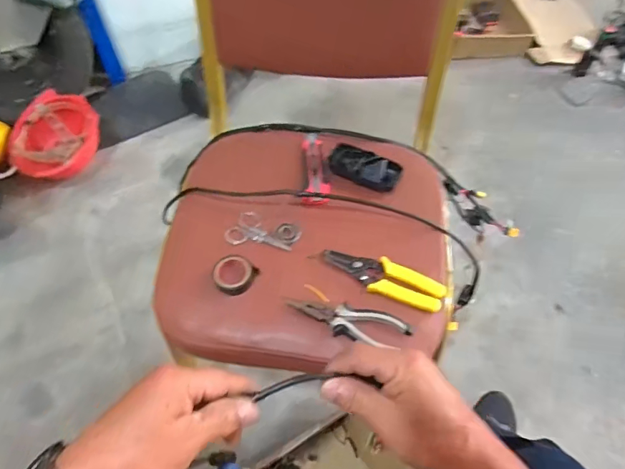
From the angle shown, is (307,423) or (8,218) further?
(8,218)

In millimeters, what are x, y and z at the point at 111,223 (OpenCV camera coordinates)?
(-509, -27, 1132)

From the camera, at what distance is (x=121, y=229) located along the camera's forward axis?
3.675ft

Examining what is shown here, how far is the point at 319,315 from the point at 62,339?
711 mm

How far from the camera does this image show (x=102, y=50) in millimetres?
1354

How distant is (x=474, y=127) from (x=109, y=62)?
43.26 inches

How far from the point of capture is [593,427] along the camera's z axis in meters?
0.861

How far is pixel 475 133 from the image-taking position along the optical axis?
1.267 meters

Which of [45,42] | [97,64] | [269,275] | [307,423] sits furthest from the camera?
[97,64]

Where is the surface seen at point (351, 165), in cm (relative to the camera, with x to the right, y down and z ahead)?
(5.7, -10.1, 66.7)

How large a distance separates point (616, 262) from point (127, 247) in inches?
45.04

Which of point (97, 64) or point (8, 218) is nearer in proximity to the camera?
point (8, 218)

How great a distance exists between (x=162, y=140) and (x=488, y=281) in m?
0.953

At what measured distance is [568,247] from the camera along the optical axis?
110.4cm

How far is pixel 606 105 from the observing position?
1337 mm

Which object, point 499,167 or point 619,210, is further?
point 499,167

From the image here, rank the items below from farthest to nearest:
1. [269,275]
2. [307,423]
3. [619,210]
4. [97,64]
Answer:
[97,64]
[619,210]
[307,423]
[269,275]

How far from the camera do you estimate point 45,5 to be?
1.134 metres

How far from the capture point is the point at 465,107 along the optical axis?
1314 mm

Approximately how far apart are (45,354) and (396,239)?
0.796 meters

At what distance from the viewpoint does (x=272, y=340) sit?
56.7 cm

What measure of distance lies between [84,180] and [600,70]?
1.604m

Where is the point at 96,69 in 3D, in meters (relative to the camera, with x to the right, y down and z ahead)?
(-0.653, -0.495, 1.365)
